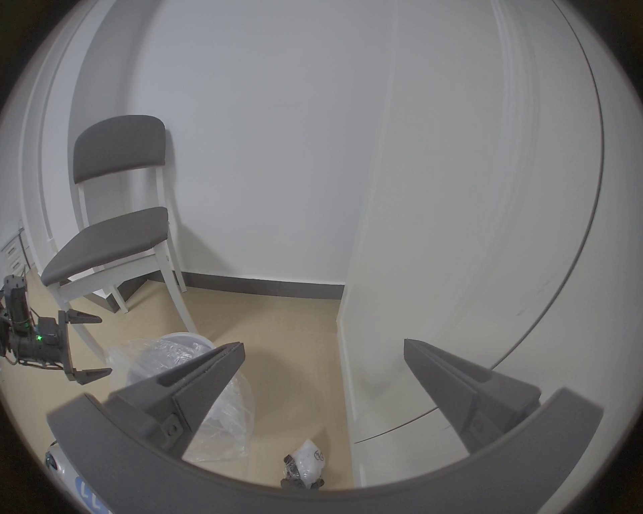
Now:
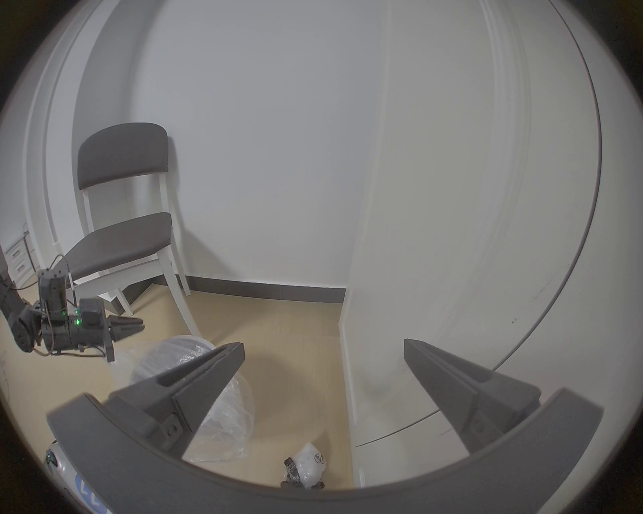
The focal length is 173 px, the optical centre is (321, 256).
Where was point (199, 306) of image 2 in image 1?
[195, 302]
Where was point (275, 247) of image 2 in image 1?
[272, 243]
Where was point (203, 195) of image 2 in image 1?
[200, 190]
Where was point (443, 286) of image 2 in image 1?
[449, 281]
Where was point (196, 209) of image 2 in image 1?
[193, 204]
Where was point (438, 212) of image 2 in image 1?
[444, 208]
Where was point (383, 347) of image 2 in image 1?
[385, 343]
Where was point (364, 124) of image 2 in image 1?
[365, 121]
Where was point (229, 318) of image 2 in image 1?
[226, 315]
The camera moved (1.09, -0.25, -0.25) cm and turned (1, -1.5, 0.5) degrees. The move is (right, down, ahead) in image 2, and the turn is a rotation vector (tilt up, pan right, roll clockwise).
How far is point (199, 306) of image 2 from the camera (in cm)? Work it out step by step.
In image 1: (195, 302)
Lens distortion: too large to triangulate
Estimated depth ~ 69.1 cm
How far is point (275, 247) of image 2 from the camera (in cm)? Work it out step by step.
In image 1: (272, 243)
Lens distortion: small
Corrected for the turn = (272, 243) rotated by (-1, 1.5, -0.5) degrees = (277, 247)
Parallax in x = 277 - 275 = 2 px, too small to triangulate
Estimated depth ~ 68.3 cm
